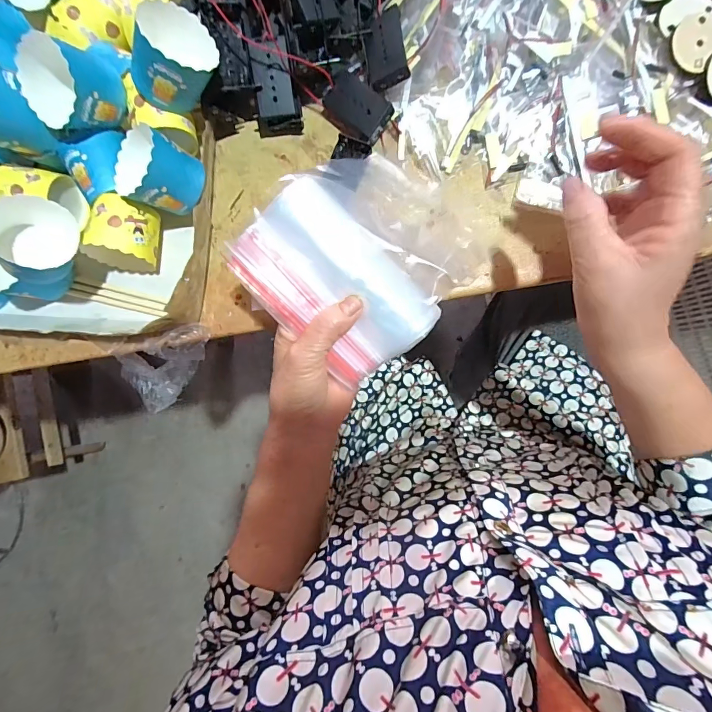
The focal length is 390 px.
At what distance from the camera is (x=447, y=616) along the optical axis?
20.0cm

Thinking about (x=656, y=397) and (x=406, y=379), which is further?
(x=406, y=379)

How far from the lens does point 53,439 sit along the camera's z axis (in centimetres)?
98.8

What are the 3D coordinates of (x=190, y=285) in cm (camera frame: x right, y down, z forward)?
(-13.9, -5.9, 32.9)

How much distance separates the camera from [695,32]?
307 mm

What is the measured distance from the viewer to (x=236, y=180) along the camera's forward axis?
36.5 cm

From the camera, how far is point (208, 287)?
1.178ft

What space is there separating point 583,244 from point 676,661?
0.671 ft

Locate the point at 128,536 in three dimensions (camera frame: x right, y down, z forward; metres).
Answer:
(-0.659, 0.523, 1.129)

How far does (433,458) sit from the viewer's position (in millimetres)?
380

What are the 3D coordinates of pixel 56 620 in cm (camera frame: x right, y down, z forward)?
(-83.1, 73.6, 108.3)

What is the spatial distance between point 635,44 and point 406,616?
445mm

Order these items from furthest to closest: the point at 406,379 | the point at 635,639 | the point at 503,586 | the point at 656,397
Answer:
the point at 406,379
the point at 656,397
the point at 503,586
the point at 635,639

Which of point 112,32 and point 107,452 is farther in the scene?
point 107,452

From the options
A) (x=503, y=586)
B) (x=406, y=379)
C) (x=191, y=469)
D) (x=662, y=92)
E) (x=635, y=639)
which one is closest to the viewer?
(x=635, y=639)

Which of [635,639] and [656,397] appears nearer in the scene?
[635,639]

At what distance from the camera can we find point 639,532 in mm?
236

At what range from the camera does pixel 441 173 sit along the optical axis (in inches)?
13.40

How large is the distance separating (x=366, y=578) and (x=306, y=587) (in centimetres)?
4.2

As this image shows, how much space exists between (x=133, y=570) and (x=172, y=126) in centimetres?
122.6

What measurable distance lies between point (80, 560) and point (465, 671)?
4.404 ft

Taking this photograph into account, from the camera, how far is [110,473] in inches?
45.12

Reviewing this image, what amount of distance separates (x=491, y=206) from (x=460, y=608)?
299 mm
